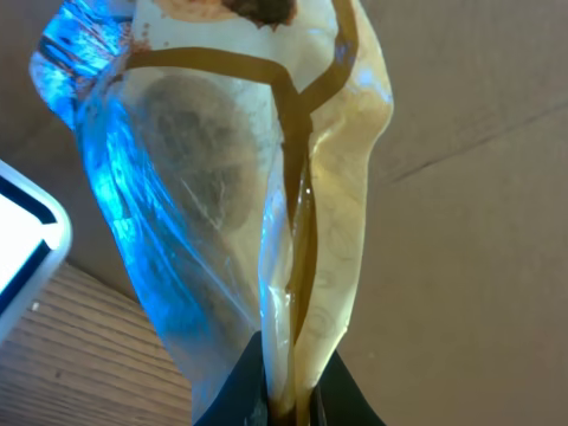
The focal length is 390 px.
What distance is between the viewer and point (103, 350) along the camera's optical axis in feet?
0.891

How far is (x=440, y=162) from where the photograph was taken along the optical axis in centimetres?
21.9

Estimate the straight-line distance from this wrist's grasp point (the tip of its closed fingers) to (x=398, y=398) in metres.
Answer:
0.425

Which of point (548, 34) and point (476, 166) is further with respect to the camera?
point (476, 166)

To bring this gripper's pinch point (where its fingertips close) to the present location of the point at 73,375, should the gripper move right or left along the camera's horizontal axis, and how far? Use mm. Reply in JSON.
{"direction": "left", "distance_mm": 138}

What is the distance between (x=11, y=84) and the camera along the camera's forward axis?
0.199m

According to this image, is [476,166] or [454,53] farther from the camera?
[476,166]

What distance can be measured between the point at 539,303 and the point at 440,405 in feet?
0.741

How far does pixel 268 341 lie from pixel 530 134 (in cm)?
20.0

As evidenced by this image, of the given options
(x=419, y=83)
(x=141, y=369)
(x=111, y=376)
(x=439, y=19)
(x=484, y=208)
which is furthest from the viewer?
(x=141, y=369)

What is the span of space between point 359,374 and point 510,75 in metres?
0.336

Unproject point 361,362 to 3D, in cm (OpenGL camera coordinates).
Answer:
(8.0, -15.5, -39.3)

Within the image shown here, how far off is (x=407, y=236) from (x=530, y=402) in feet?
1.194

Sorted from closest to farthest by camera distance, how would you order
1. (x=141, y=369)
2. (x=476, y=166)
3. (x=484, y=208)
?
(x=476, y=166) < (x=484, y=208) < (x=141, y=369)

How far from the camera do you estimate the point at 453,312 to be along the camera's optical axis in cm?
32.6

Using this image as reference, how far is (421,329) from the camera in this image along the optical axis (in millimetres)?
346

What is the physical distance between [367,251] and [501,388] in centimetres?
30.4

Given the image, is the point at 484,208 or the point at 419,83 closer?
the point at 419,83

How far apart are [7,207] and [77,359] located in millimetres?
128

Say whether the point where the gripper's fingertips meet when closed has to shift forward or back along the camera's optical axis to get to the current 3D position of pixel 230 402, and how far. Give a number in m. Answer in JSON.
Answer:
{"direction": "back", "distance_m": 0.034}

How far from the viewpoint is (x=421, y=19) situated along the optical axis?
167mm

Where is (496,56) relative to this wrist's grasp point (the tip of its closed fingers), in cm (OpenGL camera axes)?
(9.6, 10.9, -8.1)

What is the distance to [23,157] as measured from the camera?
227mm

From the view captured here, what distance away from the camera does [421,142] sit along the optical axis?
8.27 inches

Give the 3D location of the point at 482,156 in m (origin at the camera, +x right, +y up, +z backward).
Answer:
(0.114, 0.032, -0.214)

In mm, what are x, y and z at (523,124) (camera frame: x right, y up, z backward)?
(129, 48, -200)

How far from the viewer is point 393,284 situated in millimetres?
300
